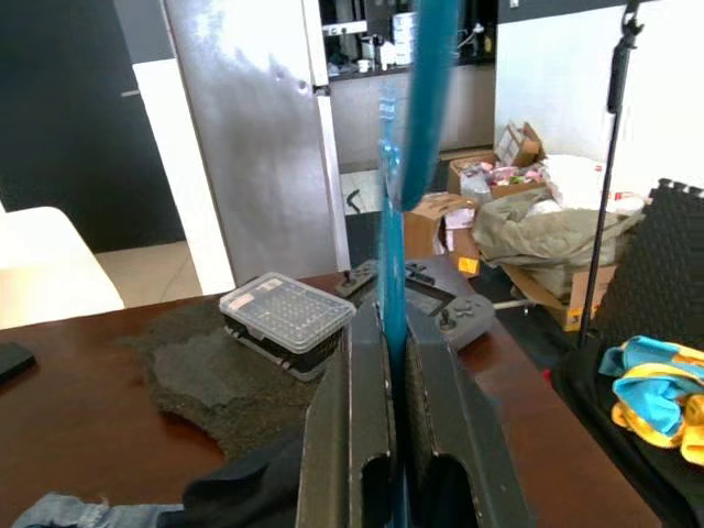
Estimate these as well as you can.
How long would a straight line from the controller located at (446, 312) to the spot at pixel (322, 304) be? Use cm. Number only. 13.2
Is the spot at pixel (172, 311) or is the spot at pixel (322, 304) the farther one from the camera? spot at pixel (172, 311)
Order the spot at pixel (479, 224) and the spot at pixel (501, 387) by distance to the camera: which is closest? spot at pixel (501, 387)
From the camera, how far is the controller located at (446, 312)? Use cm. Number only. 47.5
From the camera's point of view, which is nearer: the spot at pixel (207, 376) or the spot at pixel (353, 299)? spot at pixel (207, 376)
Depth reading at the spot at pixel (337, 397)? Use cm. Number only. 7.5
